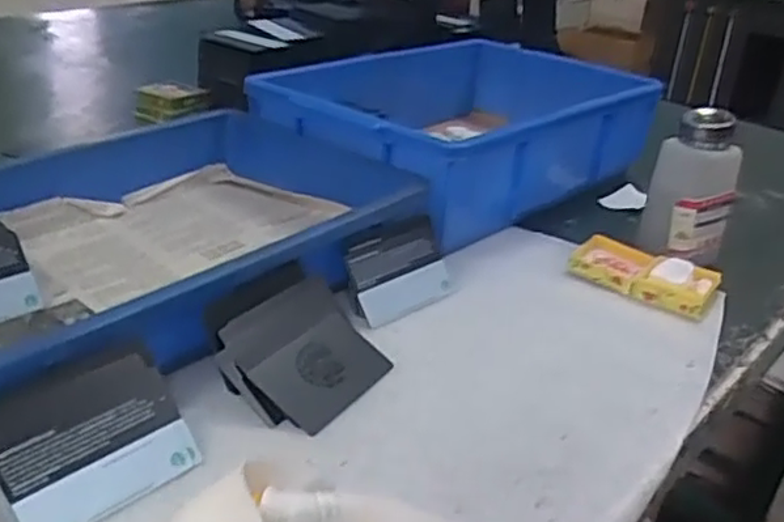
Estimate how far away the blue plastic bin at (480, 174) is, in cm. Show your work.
Edges: (293, 130), (648, 77)
True span ~ 35.9 cm
Span in the image = sqrt((648 - 293)**2 + (130 - 77)**2) = 359 px
Focal length ~ 780 px
Depth = focal length * true span / span in the image = 780 * 35.9 / 359 = 78.0 cm
